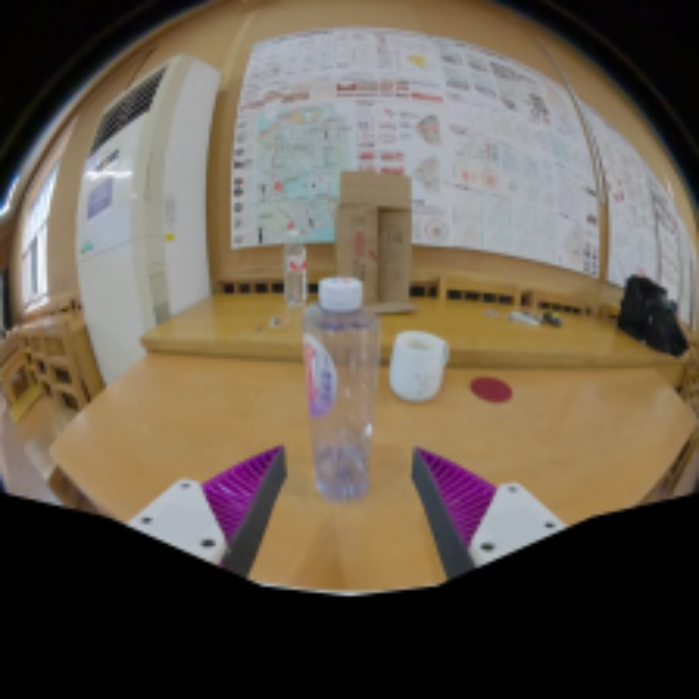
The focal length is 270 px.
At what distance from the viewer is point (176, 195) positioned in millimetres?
657

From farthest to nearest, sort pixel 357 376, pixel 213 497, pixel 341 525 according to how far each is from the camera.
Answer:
pixel 341 525, pixel 357 376, pixel 213 497

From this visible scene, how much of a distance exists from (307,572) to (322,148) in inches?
44.00

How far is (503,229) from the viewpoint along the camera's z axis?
847mm

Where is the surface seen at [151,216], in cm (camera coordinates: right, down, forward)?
(-59.5, -39.5, 57.4)

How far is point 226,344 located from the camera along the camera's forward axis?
57.6cm

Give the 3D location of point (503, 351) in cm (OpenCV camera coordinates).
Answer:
(34.1, 0.6, 53.7)

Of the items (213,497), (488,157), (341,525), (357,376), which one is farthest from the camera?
(488,157)

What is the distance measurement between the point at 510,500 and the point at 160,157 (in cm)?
102.2

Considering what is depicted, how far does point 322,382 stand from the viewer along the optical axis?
208 mm

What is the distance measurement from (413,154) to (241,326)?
82.0 centimetres

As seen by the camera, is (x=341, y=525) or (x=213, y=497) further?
(x=341, y=525)

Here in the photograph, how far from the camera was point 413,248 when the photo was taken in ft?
3.047

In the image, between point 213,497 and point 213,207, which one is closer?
point 213,497

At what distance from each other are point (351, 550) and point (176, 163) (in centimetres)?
107.4

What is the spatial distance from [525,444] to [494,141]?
3.479 feet

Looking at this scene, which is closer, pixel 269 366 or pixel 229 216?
pixel 269 366

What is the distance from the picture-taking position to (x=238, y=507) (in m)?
0.091

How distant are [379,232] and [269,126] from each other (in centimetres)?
64.9

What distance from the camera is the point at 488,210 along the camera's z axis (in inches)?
32.54

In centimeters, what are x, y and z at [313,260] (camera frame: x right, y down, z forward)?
(-13.6, -32.8, 97.8)

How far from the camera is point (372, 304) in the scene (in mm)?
803

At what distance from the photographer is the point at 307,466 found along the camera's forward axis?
1.051 feet
